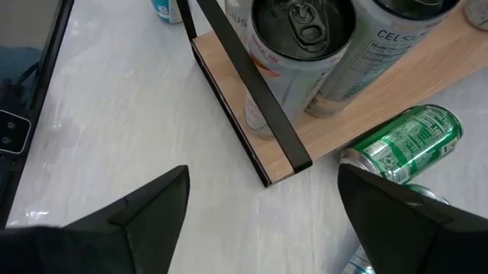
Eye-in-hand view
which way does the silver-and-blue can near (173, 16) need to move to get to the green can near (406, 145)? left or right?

right

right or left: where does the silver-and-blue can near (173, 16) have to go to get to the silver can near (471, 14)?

right

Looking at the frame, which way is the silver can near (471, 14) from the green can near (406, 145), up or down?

up

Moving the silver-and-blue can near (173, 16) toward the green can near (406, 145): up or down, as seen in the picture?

down

